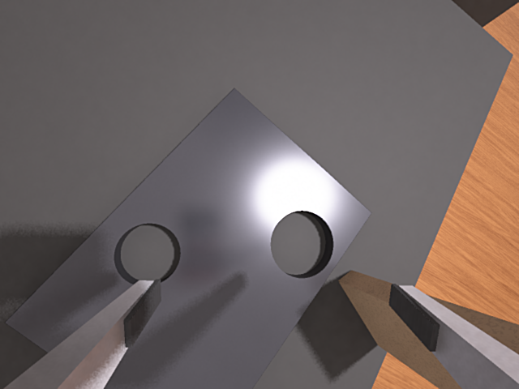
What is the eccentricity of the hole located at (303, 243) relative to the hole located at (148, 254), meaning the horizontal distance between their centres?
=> approx. 0.112 m
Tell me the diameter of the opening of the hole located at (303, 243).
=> approx. 0.052 m
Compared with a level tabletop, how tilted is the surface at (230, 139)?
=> approx. 0 degrees
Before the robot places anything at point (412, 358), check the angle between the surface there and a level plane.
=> approx. 90 degrees
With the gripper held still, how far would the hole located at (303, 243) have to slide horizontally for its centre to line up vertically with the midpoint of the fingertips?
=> approx. 0.050 m
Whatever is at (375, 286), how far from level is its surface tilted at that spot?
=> approx. 90 degrees
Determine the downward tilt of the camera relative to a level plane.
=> approx. 76 degrees
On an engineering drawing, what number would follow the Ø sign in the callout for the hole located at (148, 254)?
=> approx. 0.042 m
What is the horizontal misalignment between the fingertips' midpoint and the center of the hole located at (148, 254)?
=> approx. 0.062 m
